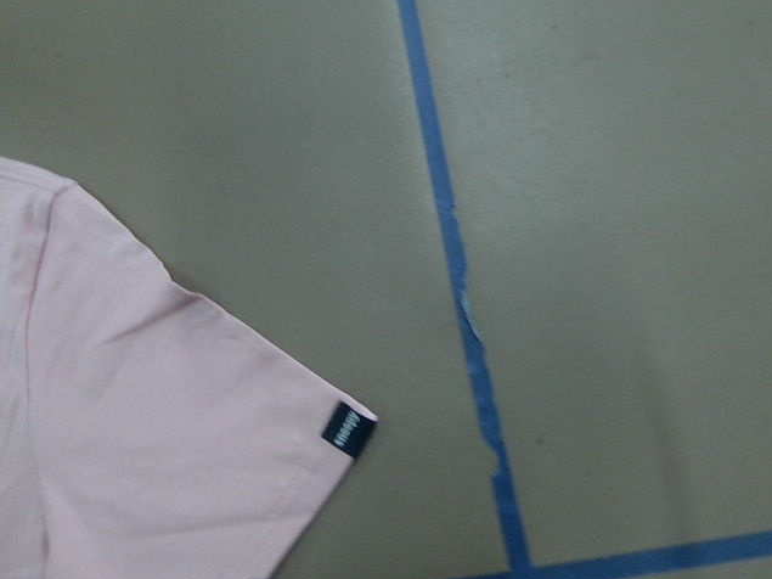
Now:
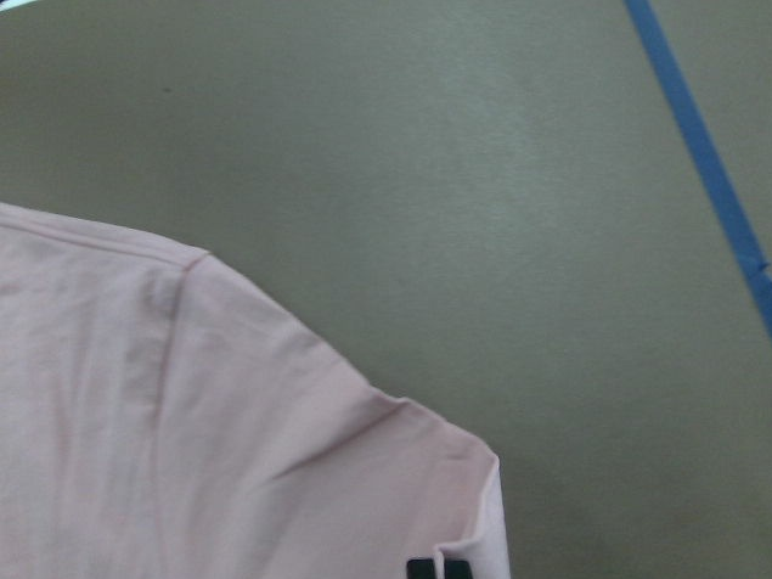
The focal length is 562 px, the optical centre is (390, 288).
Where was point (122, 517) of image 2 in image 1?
[5, 363]
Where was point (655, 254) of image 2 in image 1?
[385, 197]
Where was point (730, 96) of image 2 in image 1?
[461, 79]
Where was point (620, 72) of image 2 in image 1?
[387, 56]
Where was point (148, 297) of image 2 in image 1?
[30, 213]
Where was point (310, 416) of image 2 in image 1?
[135, 301]
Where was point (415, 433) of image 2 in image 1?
[204, 315]
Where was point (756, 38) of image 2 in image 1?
[491, 33]
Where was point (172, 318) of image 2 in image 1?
[45, 228]
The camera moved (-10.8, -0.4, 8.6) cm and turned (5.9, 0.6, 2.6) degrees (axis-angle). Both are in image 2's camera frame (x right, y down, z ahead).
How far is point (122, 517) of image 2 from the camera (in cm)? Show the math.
Same point in image 1: (5, 363)
Lens distortion: small
With the camera's turn undone = (5, 363) rotated by (-5.9, -0.6, -2.6) degrees = (-7, 442)
Parallax in x = -7 − 122 = -129 px
Pixels from centre = -7 − 390 = -397 px
Depth = (focal length × move right − pixels from centre × move ahead) ÷ parallax = (562 × (-10.8) − (-397) × 8.6) ÷ (-129) = (-6069.6 − (-3414.2)) ÷ (-129) = -2655.4 ÷ (-129) = 20.6 cm
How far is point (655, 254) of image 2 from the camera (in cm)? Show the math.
Same point in image 1: (385, 197)
Lens distortion: small
With the camera's turn undone = (385, 197) rotated by (-5.9, -0.6, -2.6) degrees = (376, 256)
Parallax in x = 376 − 655 = -279 px
Pixels from centre = 376 − 390 = -14 px
Depth = (focal length × move right − pixels from centre × move ahead) ÷ parallax = (562 × (-10.8) − (-14) × 8.6) ÷ (-279) = (-6069.6 − (-120.4)) ÷ (-279) = -5949.2 ÷ (-279) = 21.3 cm
